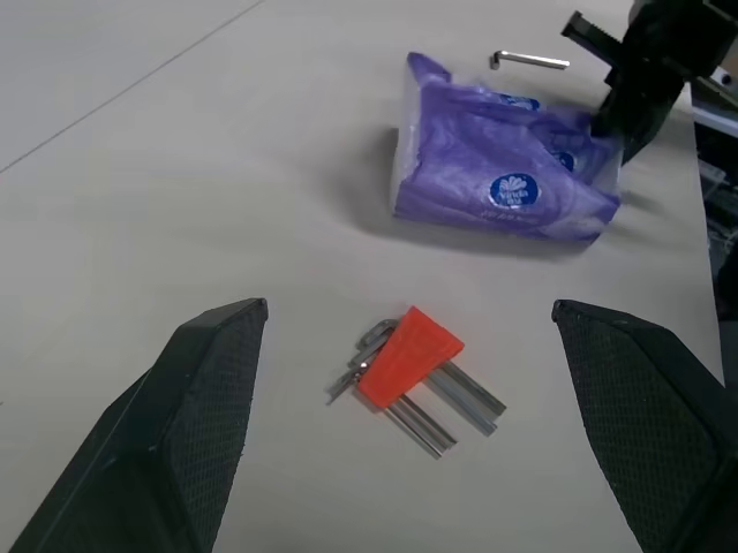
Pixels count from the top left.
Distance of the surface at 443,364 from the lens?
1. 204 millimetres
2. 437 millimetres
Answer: 1.
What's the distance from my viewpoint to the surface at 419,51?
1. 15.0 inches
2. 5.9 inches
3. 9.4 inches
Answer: 1.
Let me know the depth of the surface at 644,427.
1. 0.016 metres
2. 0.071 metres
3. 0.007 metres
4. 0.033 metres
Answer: 2.
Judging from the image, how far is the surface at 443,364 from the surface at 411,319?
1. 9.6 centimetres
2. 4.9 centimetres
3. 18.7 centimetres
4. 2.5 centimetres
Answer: 4.
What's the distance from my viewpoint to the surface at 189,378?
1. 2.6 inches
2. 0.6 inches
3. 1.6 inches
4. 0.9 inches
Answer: 1.
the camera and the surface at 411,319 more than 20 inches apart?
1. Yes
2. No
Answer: 2.
